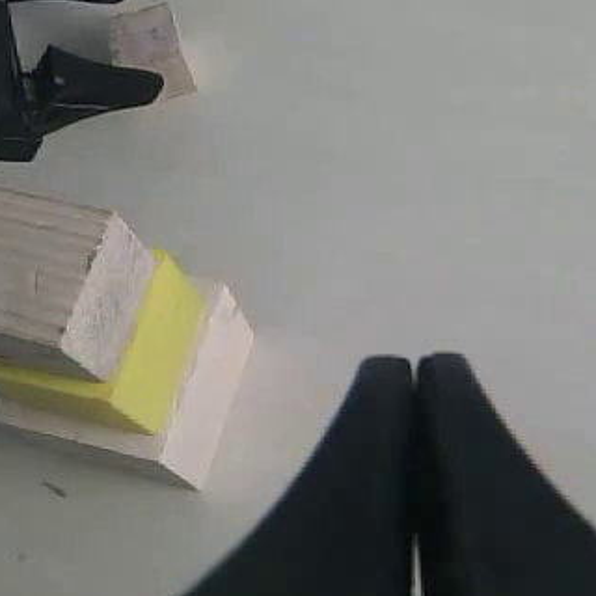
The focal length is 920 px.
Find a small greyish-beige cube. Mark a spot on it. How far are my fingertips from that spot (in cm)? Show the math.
Where the fingertips would meet: pixel (414, 427), depth ≈ 12.0 cm
Small greyish-beige cube: pixel (43, 278), depth ≈ 30.3 cm
Forward = object depth − fingertip depth = 30.3 − 12.0 = 18.3 cm
Right of the fingertips ≈ -11.9 cm
Down from the fingertips ≈ 0.2 cm
Total distance = √(forward² + right² + down²) = √(18.3² + (-11.9)² + 0.2²) = 21.8 cm
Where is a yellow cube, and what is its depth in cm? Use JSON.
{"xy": [135, 401], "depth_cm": 35.8}
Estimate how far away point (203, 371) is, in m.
0.417
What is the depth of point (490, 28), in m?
0.574
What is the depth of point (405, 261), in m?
0.502
